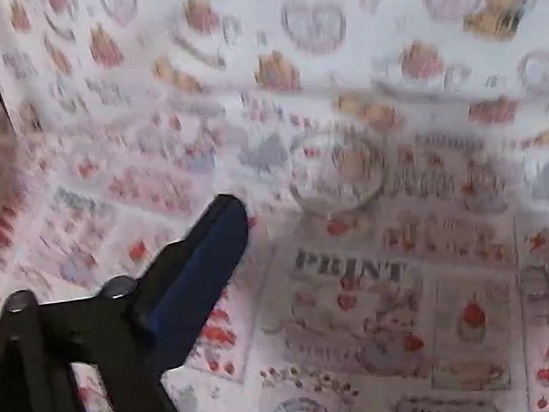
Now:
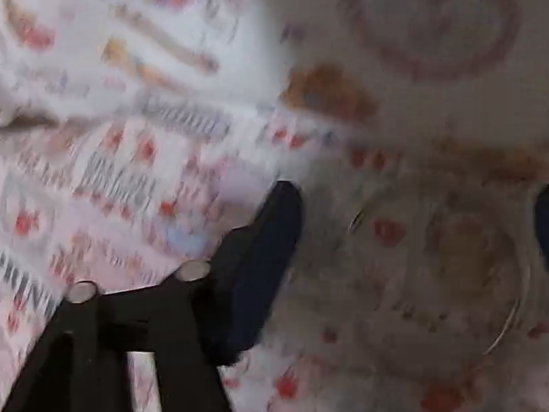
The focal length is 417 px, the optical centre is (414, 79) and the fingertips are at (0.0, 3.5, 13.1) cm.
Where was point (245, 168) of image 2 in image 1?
[233, 129]
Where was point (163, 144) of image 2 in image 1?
[185, 122]
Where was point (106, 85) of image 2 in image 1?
[148, 93]
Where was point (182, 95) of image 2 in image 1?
[198, 94]
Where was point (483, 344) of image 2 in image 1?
[361, 201]
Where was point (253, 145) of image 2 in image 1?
[237, 117]
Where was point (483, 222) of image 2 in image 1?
[364, 148]
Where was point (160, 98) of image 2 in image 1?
[182, 99]
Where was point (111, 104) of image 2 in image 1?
[151, 105]
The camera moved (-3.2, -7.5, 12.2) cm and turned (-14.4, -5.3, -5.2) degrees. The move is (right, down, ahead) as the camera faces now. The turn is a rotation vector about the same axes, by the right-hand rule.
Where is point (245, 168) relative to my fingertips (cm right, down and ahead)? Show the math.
Same point in image 1: (233, 129)
Lens distortion: noticeable, but triangulation still works here
With the camera's turn undone = (233, 129) rotated by (14.4, 5.3, 5.2) degrees = (277, 9)
Shift in y = 9 - 168 = -159 px
Pixels from centre = 9 - 79 = -70 px
Depth = (focal length × move down - pixels from centre × move ahead) / shift = (417 × (-7.5) - (-70) × 12.2) / (-159) = (-3127.5 - (-854)) / (-159) = -2273.5 / (-159) = 14.3 cm
Right of the camera ≈ -6.3 cm
Down from the camera ≈ 3.3 cm
From the fingertips = (right, down, depth) - fingertips = (-6.3, 3.3, 14.3) - (0.0, 3.5, 13.1) = (-6.3, -0.2, 1.2) cm
Is that point where the fingertips would close? no
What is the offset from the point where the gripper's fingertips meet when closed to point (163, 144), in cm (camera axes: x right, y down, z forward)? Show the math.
Same point in image 1: (185, 122)
Lens distortion: noticeable, but triangulation still works here
With the camera's turn undone = (185, 122) rotated by (14.4, 5.3, 5.2) degrees = (233, -2)
Shift in y = -2 - 144 = -146 px
Pixels from centre = -2 - 79 = -81 px
Depth = (focal length × move down - pixels from centre × move ahead) / shift = (417 × (-7.5) - (-81) × 12.2) / (-146) = (-3127.5 - (-988.2)) / (-146) = -2139.3 / (-146) = 14.7 cm
Right of the camera ≈ -10.3 cm
Down from the camera ≈ 2.7 cm
From the fingertips = (right, down, depth) - fingertips = (-10.3, 2.7, 14.7) - (0.0, 3.5, 13.1) = (-10.3, -0.8, 1.6) cm
Is that point where the fingertips would close? no
